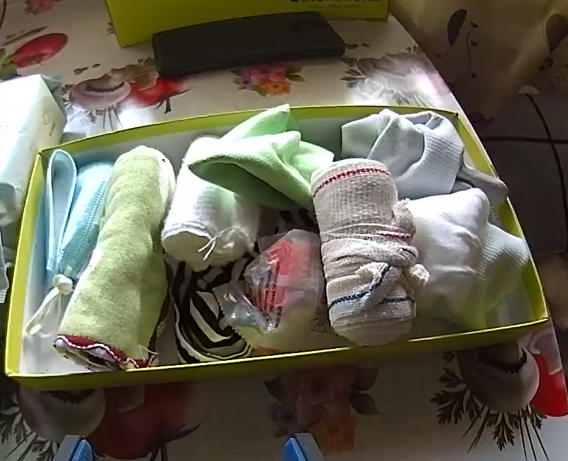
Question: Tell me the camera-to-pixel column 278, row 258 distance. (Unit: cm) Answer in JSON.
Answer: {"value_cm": 19.8}

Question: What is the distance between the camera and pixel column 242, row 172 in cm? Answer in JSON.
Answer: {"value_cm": 20.7}

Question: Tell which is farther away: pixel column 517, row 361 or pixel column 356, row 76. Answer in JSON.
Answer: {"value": "pixel column 356, row 76"}

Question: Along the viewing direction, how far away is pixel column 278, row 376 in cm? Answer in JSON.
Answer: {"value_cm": 20.8}

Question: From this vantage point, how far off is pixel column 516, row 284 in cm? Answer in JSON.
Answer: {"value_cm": 22.4}

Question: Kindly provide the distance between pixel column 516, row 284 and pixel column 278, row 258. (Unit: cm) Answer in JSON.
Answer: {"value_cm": 14.2}

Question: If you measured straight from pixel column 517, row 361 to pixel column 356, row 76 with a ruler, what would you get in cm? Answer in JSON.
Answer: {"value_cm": 24.9}

